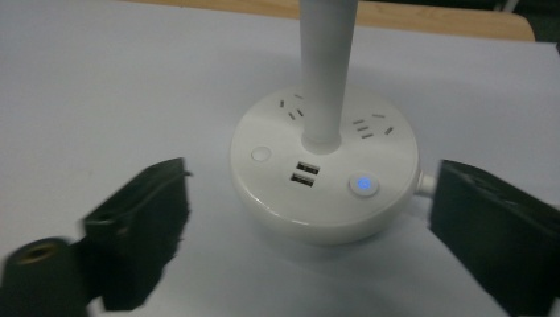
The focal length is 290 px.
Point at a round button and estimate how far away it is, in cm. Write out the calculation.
Location: (365, 184)
Endpoints: (350, 184), (378, 184)
Size in the image = 378 - 350 = 28 px
Physical size ≈ 1.5 cm
Depth = focal length * physical size / size in the image = 290 * 1.5 / 28 = 15.5 cm
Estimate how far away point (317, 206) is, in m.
0.154
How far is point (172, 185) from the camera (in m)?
0.078
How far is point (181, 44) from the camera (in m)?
0.314
